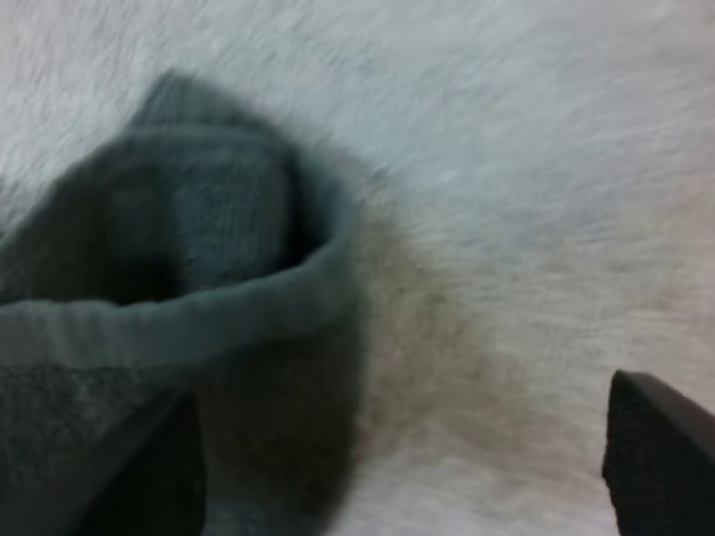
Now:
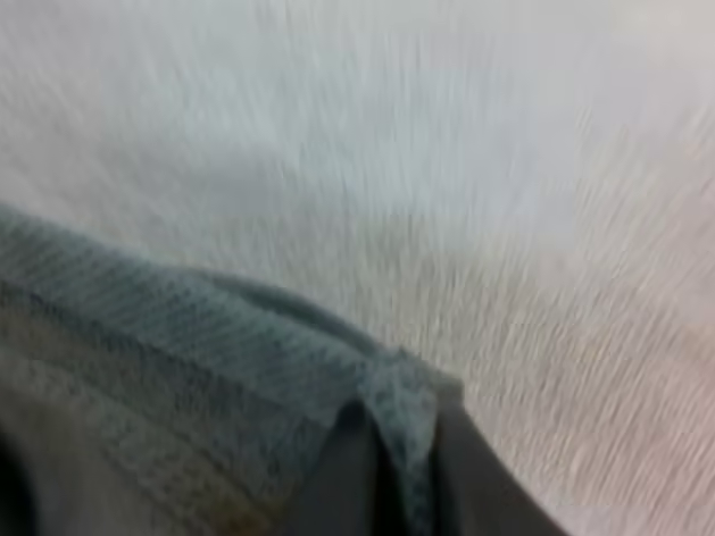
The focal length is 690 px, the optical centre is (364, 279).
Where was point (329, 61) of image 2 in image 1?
out of view
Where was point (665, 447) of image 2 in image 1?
out of view
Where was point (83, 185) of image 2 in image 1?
out of view
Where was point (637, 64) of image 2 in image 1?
out of view
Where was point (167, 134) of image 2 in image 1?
out of view
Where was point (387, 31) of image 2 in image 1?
out of view
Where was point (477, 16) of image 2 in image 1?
out of view
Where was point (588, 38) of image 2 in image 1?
out of view
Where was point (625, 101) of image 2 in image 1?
out of view
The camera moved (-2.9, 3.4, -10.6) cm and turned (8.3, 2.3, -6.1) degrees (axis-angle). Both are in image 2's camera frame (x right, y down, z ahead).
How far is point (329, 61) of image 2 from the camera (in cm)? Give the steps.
Match in image 1: out of view, so can't triangulate
Estimated depth ≈ 28.1 cm
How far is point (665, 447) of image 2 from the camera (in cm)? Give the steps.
Match in image 1: out of view, so can't triangulate
Estimated depth ≈ 25.2 cm
